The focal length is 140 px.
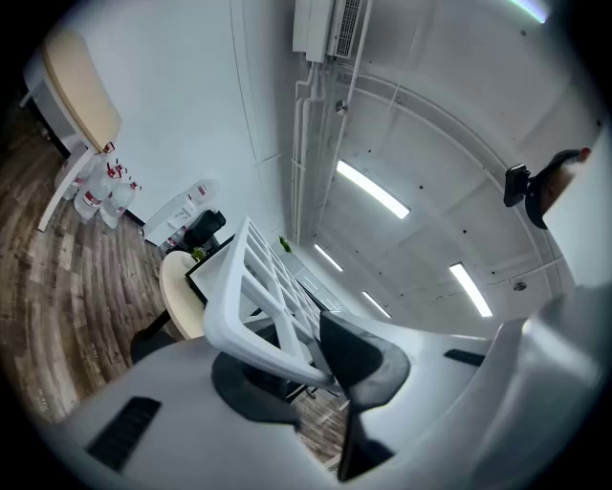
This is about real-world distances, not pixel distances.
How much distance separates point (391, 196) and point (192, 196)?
2.823 meters

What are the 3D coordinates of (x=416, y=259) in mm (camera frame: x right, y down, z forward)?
(2726, 378, 3069)

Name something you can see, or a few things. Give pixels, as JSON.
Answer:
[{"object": "white bar", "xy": [252, 287]}]

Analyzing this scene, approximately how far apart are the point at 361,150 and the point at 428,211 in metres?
1.685

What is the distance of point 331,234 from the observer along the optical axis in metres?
5.443

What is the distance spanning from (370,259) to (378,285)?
1366 millimetres

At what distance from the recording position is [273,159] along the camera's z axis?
2.677m

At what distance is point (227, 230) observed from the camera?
10.079 feet

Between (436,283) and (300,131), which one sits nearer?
(300,131)

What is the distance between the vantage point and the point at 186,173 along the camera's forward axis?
1625mm

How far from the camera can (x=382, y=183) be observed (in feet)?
8.410

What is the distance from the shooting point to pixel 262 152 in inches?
93.32

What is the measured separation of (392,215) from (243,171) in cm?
318.7

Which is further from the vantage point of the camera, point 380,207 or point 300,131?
point 380,207

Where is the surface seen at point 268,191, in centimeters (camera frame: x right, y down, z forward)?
(-90.2, -125.5, 326.8)

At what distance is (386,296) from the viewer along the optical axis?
499.3 centimetres

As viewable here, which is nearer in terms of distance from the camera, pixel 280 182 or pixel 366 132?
pixel 366 132

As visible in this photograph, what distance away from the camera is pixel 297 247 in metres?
6.043
